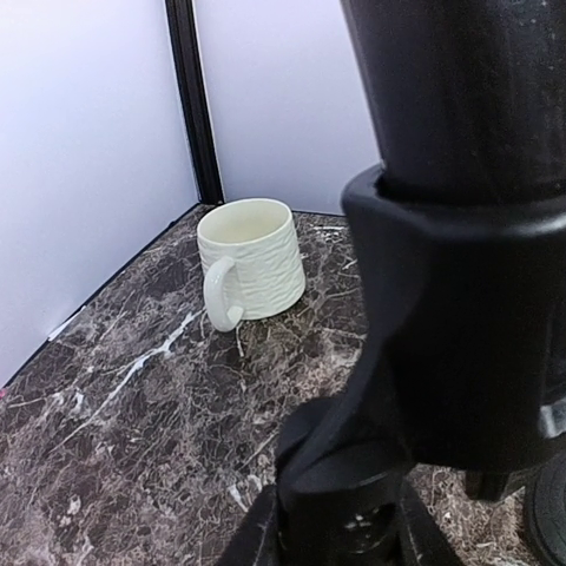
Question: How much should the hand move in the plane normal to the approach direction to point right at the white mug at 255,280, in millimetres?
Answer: left by 68 mm, then down by 54 mm

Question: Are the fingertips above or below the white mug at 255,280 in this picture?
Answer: below

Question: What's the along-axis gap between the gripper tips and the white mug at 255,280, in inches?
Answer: approx. 10.4 in

